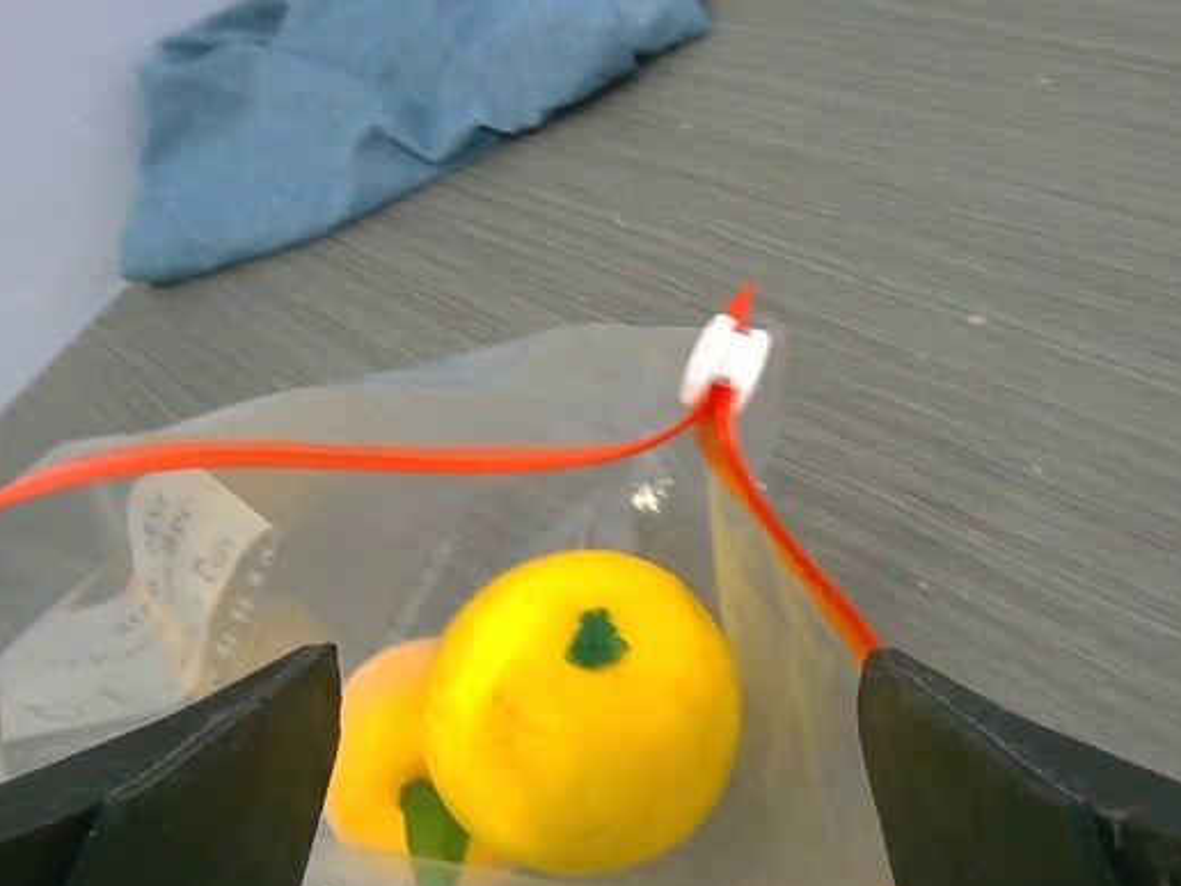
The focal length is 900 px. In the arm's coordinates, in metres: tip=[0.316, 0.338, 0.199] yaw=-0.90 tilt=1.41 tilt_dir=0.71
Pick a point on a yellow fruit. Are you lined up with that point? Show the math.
Yellow fruit: pixel (582, 703)
Where the gripper would land if lowered vertically: (689, 796)
Gap right in the picture: about -0.021 m
Gap up in the picture: about 0.018 m
Picture right, in the arm's axes = (cos(yaw), sin(yaw)) = (cos(-0.90), sin(-0.90)) = (0.622, -0.783)
Picture up, in the arm's axes = (-sin(yaw), cos(yaw)) = (0.783, 0.622)
Move = gap right * picture right + gap up * picture up = -0.021 * (0.622, -0.783) + 0.018 * (0.783, 0.622) = (0.001, 0.028) m
Goal = tip + move = (0.316, 0.338) + (0.001, 0.028) = (0.317, 0.366) m
Distance to move = sqrt(0.001^2 + 0.028^2) = 0.028 m
Lined up (within 0.02 m)? 0.028 >= 0.02, so no
